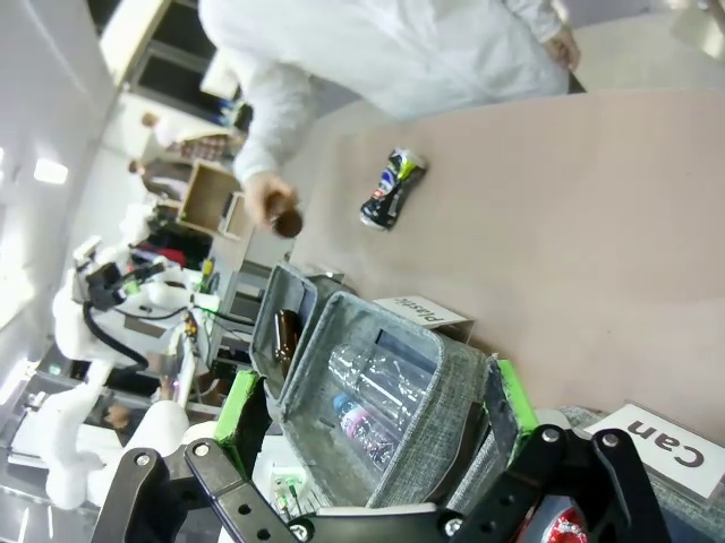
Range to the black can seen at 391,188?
0.636 m.

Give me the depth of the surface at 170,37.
4.654 m.

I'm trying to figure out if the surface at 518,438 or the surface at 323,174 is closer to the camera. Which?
The surface at 518,438.

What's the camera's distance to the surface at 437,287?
0.540 m.

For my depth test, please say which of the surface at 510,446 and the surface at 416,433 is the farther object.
The surface at 416,433.

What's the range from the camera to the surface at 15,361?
3.337 m.

